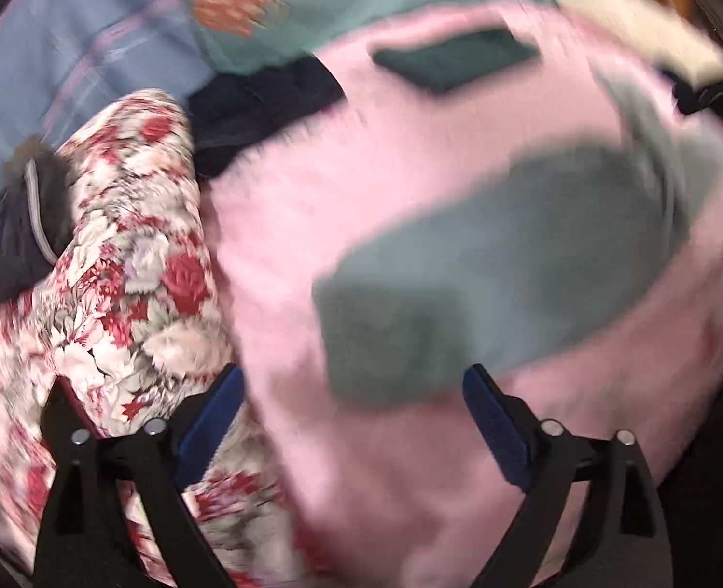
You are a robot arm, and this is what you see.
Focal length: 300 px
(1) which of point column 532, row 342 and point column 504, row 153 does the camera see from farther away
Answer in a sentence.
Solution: It would be point column 504, row 153.
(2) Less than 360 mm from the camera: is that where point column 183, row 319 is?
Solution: yes
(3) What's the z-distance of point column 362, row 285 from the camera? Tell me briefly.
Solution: About 231 mm.
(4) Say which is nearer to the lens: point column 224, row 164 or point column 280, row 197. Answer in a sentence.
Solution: It looks like point column 280, row 197 is nearer.
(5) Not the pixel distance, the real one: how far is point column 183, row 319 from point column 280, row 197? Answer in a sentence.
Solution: That's roughly 188 mm.
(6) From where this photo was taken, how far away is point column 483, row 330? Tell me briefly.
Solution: Depth: 202 mm.
